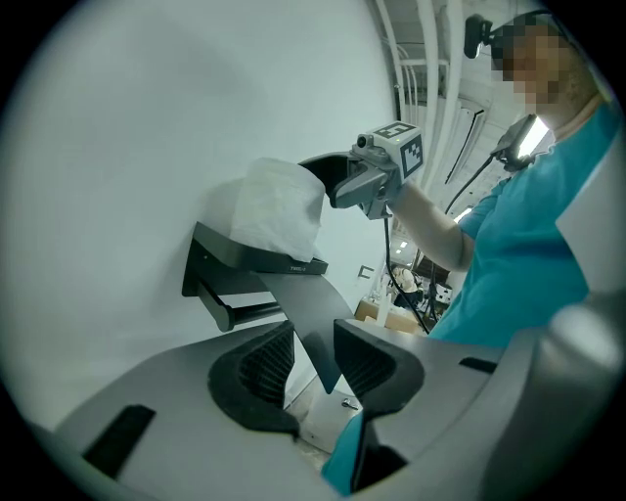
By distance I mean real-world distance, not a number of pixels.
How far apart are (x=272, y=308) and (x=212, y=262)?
0.318 ft

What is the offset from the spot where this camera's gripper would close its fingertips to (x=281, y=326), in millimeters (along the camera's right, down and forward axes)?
(-28, -5, -23)

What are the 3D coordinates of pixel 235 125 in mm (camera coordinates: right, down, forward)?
(-94, -153, 136)

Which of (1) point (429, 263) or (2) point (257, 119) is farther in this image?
(1) point (429, 263)

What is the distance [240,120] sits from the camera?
137 mm

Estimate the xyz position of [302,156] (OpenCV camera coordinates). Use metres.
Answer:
(-0.018, -0.183, 0.256)

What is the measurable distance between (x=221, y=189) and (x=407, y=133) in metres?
0.256

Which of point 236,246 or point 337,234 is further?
point 337,234

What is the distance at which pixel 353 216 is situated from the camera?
635 mm

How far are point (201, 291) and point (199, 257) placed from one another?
0.131 ft

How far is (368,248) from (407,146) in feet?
3.574

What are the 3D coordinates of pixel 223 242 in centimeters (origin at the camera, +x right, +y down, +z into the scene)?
(-6.8, -0.7, 10.3)

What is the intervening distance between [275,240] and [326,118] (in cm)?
33.1

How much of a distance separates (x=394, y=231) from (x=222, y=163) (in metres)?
4.904

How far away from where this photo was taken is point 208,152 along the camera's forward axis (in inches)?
4.92

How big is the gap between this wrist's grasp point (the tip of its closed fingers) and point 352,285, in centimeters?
99.4

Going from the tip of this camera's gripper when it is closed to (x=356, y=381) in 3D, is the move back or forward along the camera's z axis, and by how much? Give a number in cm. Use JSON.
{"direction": "back", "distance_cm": 3.6}

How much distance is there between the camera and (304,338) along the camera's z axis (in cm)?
10.2

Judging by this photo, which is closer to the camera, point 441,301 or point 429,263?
point 441,301

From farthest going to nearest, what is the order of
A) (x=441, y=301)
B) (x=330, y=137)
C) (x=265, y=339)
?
(x=441, y=301), (x=330, y=137), (x=265, y=339)

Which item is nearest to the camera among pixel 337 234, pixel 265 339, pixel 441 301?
pixel 265 339

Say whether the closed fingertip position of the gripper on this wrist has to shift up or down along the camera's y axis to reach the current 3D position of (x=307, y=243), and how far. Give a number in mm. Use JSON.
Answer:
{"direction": "up", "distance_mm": 62}

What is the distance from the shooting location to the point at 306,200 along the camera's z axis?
15.5 centimetres

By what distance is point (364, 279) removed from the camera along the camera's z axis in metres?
1.478

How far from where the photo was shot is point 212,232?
11.5cm

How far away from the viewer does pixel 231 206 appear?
0.173m

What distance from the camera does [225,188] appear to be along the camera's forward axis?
0.158 metres
